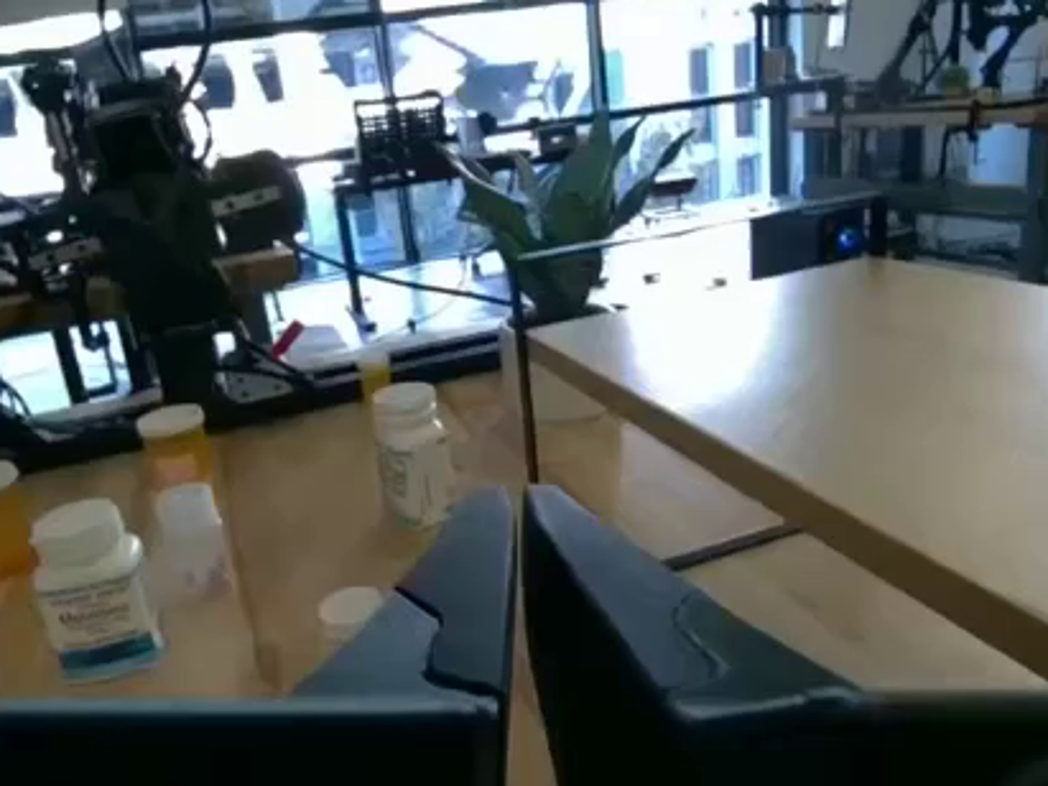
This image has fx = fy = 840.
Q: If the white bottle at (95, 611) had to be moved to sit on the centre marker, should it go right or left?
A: right
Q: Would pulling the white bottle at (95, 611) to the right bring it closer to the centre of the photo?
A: yes
